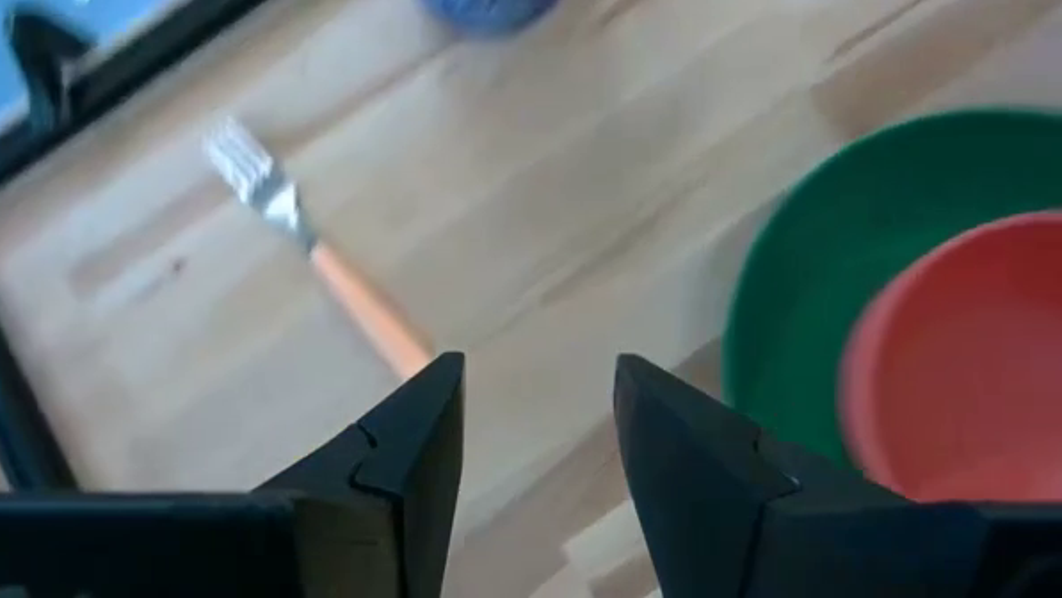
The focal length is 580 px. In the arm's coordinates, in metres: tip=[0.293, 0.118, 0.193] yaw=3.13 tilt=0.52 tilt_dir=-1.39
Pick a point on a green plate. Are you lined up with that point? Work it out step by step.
Green plate: at (957, 169)
Where the gripper would land: (559, 378)
Error right in the picture ≈ 0.204 m
Error up in the picture ≈ 0.104 m
Picture right, in the arm's axes = (cos(yaw), sin(yaw)) = (cos(3.13), sin(3.13)) = (-1.000, 0.012)
Picture up, in the arm's axes = (-sin(yaw), cos(yaw)) = (-0.012, -1.000)
Move = error right × picture right + error up × picture up = 0.204 × (-1.000, 0.012) + 0.104 × (-0.012, -1.000) = (-0.205, -0.102) m
Target = tip + move = (0.293, 0.118) + (-0.205, -0.102) = (0.088, 0.016) m
Length of the move = √((-0.205)² + (-0.102)²) = 0.229 m
Lined up (within 0.02 m)? 0.229 ≥ 0.02, so no
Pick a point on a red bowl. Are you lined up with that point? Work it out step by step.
Red bowl: at (949, 399)
Where the gripper would land: (559, 378)
Error right in the picture ≈ 0.186 m
Error up in the picture ≈ -0.010 m
Picture right, in the arm's axes = (cos(yaw), sin(yaw)) = (cos(3.13), sin(3.13)) = (-1.000, 0.012)
Picture up, in the arm's axes = (-sin(yaw), cos(yaw)) = (-0.012, -1.000)
Move = error right × picture right + error up × picture up = 0.186 × (-1.000, 0.012) + (-0.010) × (-0.012, -1.000) = (-0.186, 0.012) m
Target = tip + move = (0.293, 0.118) + (-0.186, 0.012) = (0.107, 0.130) m
Length of the move = √((-0.186)² + 0.012²) = 0.186 m
Lined up (within 0.02 m)? 0.186 ≥ 0.02, so no
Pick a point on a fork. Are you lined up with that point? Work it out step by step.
Fork: at (249, 169)
Where the gripper would land: (559, 378)
Error right in the picture ≈ -0.185 m
Error up in the picture ≈ 0.125 m
Picture right, in the arm's axes = (cos(yaw), sin(yaw)) = (cos(3.13), sin(3.13)) = (-1.000, 0.012)
Picture up, in the arm's axes = (-sin(yaw), cos(yaw)) = (-0.012, -1.000)
Move = error right × picture right + error up × picture up = -0.185 × (-1.000, 0.012) + 0.125 × (-0.012, -1.000) = (0.183, -0.127) m
Target = tip + move = (0.293, 0.118) + (0.183, -0.127) = (0.476, -0.009) m
Length of the move = √(0.183² + (-0.127)²) = 0.223 m
Lined up (within 0.02 m)? 0.223 ≥ 0.02, so no
